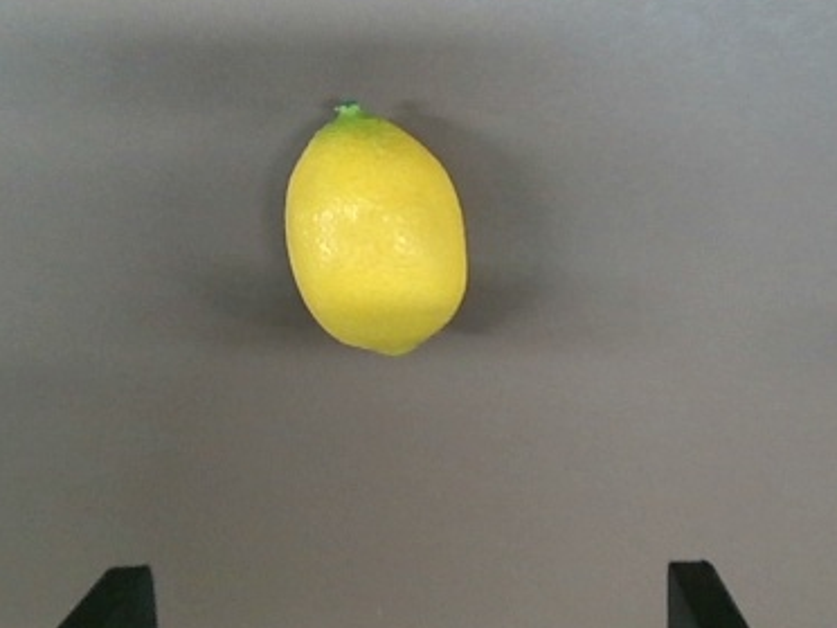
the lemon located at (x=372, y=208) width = 6.2 cm.
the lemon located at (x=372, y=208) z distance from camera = 29.1 cm.
